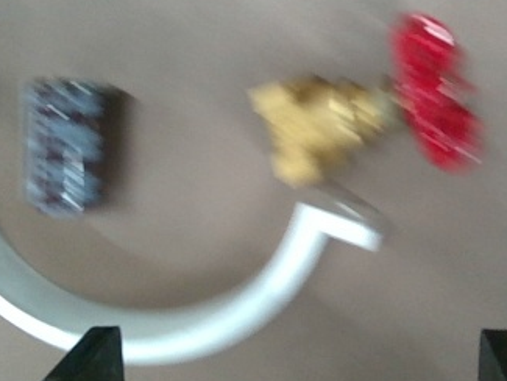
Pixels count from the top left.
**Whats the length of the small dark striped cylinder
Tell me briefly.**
Lengthwise, the small dark striped cylinder comes in at around 5.0 cm.

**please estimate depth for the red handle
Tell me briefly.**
From the lens, the red handle is about 18.8 cm away.

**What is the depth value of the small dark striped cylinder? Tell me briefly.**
The distance between the lens and the small dark striped cylinder is 21.9 cm.

